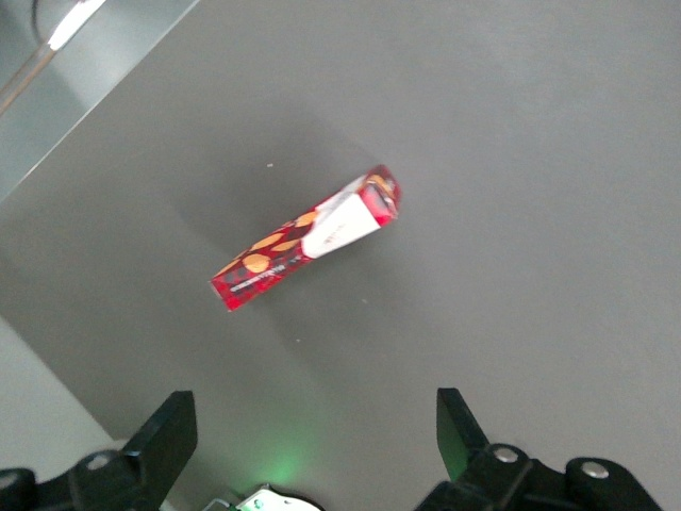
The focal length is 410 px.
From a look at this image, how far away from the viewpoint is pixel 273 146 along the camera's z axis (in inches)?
19.09

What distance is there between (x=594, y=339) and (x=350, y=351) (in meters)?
0.300

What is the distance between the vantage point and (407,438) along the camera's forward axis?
0.589 m

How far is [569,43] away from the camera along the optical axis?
0.399m

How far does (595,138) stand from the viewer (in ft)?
1.385

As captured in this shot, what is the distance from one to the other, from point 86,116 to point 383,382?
51.6 centimetres

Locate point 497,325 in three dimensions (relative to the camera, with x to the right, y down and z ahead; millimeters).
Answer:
(190, 79, 508)

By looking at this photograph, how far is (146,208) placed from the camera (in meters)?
0.543

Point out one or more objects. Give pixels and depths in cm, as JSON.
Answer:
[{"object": "red cookie box", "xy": [309, 237], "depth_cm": 40.1}]

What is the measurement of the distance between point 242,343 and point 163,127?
0.303m

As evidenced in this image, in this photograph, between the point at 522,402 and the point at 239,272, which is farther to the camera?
the point at 522,402

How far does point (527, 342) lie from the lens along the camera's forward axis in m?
0.508

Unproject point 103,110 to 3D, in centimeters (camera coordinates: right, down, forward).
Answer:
(-29.7, -18.7, 50.8)

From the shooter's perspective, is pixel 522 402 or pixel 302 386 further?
pixel 302 386

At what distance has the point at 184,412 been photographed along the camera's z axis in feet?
0.455

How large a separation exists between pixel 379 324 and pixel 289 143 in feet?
0.825

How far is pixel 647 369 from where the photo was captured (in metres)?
0.491

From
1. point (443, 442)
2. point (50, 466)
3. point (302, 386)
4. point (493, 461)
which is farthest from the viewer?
point (50, 466)
